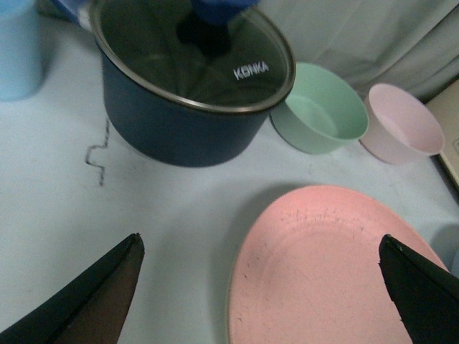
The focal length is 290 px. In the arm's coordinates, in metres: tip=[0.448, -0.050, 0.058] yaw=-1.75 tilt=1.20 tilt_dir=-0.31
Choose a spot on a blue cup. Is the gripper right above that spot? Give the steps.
Blue cup: pixel (21, 68)
Going straight down, the gripper lands at: (177, 314)
Error right in the picture ≈ -0.154 m
Error up in the picture ≈ 0.160 m
Picture right, in the arm's axes = (cos(yaw), sin(yaw)) = (cos(-1.75), sin(-1.75)) = (-0.178, -0.984)
Picture up, in the arm's axes = (-sin(yaw), cos(yaw)) = (0.984, -0.178)
Move = error right * picture right + error up * picture up = -0.154 * (-0.178, -0.984) + 0.160 * (0.984, -0.178) = (0.185, 0.123) m
New position = tip + move = (0.448, -0.050) + (0.185, 0.123) = (0.633, 0.073) m
Distance to move = sqrt(0.185^2 + 0.123^2) = 0.222 m
Lined up (within 0.02 m)? 0.222 >= 0.02, so no
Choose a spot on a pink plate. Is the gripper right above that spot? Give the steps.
Pink plate: pixel (308, 286)
Going straight down, the gripper lands at: (177, 314)
Error right in the picture ≈ 0.106 m
Error up in the picture ≈ 0.027 m
Picture right, in the arm's axes = (cos(yaw), sin(yaw)) = (cos(-1.75), sin(-1.75)) = (-0.178, -0.984)
Picture up, in the arm's axes = (-sin(yaw), cos(yaw)) = (0.984, -0.178)
Move = error right * picture right + error up * picture up = 0.106 * (-0.178, -0.984) + 0.027 * (0.984, -0.178) = (0.008, -0.109) m
New position = tip + move = (0.448, -0.050) + (0.008, -0.109) = (0.456, -0.159) m
Distance to move = sqrt(0.008^2 + (-0.109)^2) = 0.109 m
Lined up (within 0.02 m)? 0.109 >= 0.02, so no
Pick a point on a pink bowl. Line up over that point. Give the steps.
Pink bowl: pixel (404, 134)
Going straight down, the gripper lands at: (177, 314)
Error right in the picture ≈ 0.305 m
Error up in the picture ≈ 0.265 m
Picture right, in the arm's axes = (cos(yaw), sin(yaw)) = (cos(-1.75), sin(-1.75)) = (-0.178, -0.984)
Picture up, in the arm's axes = (-sin(yaw), cos(yaw)) = (0.984, -0.178)
Move = error right * picture right + error up * picture up = 0.305 * (-0.178, -0.984) + 0.265 * (0.984, -0.178) = (0.206, -0.347) m
New position = tip + move = (0.448, -0.050) + (0.206, -0.347) = (0.654, -0.397) m
Distance to move = sqrt(0.206^2 + (-0.347)^2) = 0.404 m
Lined up before the move (within 0.02 m)? 0.404 >= 0.02, so no
